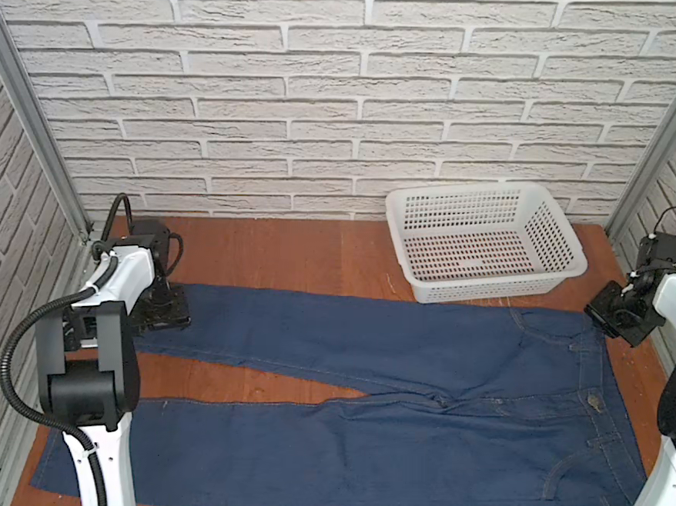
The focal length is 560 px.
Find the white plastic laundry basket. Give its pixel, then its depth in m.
(507, 240), 1.229 m
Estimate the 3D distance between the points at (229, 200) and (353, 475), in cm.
65.1
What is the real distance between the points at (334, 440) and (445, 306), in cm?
37.0
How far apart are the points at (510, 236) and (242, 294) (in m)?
0.603
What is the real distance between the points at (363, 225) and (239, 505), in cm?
65.9
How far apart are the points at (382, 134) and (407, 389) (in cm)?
50.4
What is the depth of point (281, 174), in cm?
118.1
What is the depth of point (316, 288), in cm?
113.8
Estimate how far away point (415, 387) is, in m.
0.969
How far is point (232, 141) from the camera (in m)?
1.122
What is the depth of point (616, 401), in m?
0.968
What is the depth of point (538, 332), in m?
1.062
